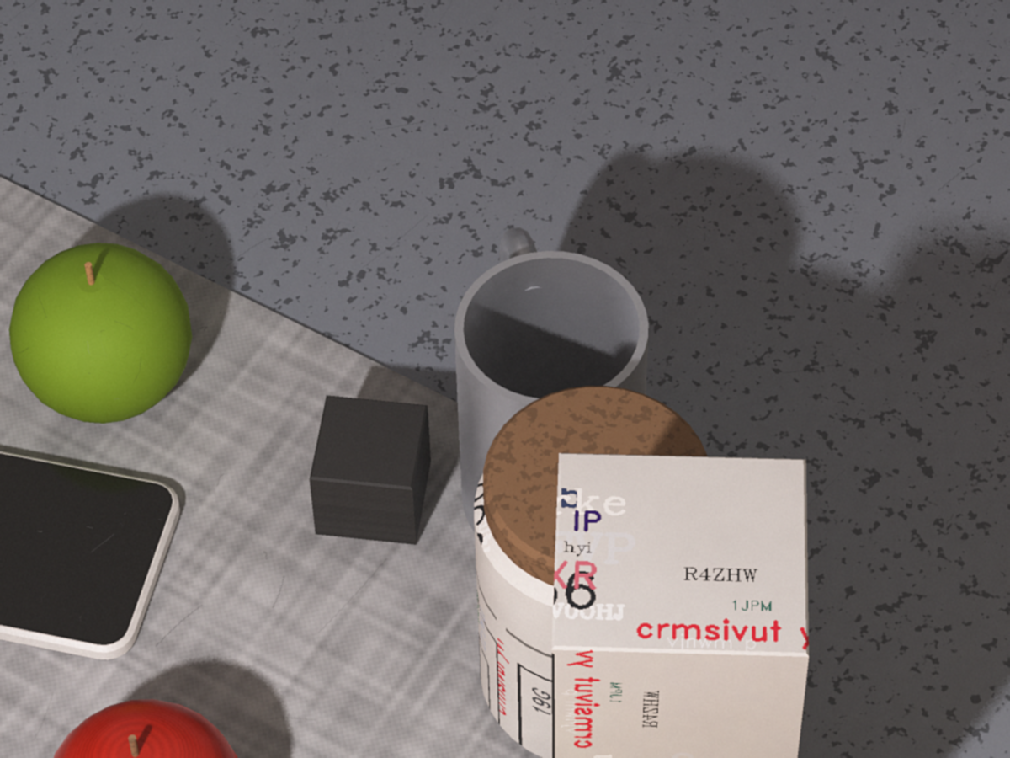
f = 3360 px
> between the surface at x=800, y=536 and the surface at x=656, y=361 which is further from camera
the surface at x=656, y=361
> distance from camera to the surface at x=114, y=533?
120.9 centimetres
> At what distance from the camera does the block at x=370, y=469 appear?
118.9 centimetres
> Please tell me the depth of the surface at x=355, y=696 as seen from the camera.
117.8 centimetres
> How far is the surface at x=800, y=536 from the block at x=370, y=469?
25.4 centimetres
